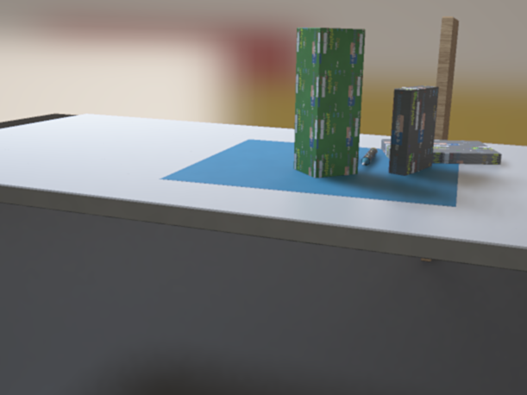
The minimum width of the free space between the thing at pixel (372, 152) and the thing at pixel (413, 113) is 47mm.
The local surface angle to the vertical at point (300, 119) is 0 deg.
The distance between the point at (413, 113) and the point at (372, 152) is 153mm.
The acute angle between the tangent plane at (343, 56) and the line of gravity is 0 deg.
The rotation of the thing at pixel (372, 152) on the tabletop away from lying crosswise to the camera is 72 deg.
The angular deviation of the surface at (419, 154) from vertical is 0 deg.
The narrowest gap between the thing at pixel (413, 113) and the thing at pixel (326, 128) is 54mm.
